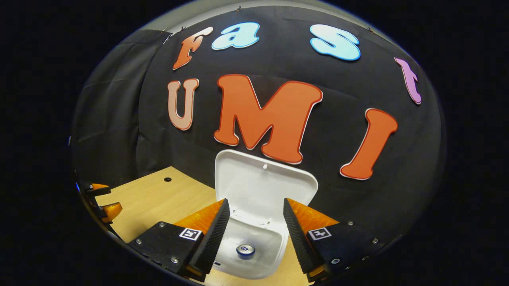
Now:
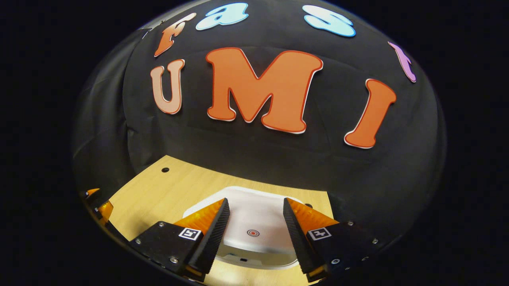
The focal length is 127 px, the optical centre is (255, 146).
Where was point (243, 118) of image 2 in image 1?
[245, 145]
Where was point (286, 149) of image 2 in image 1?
hidden
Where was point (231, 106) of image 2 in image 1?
[235, 132]
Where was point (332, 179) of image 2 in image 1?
[327, 209]
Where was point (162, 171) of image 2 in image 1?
[164, 180]
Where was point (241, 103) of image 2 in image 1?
[245, 131]
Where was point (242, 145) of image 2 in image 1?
hidden
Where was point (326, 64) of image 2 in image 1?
[326, 95]
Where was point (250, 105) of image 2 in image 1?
[252, 134]
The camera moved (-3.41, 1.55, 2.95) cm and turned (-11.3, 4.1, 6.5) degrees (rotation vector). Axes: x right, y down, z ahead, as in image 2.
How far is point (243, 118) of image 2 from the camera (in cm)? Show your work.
Match in image 1: (245, 145)
Lens distortion: small
Corrected for the turn = (245, 145) rotated by (11.3, -4.1, -6.5) degrees = (234, 121)
Disparity in x = 234 − 243 = -9 px, too small to triangulate
Depth ≈ 40.3 cm
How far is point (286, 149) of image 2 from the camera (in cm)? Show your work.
Match in image 1: hidden, so can't triangulate
Depth ≈ 43.9 cm
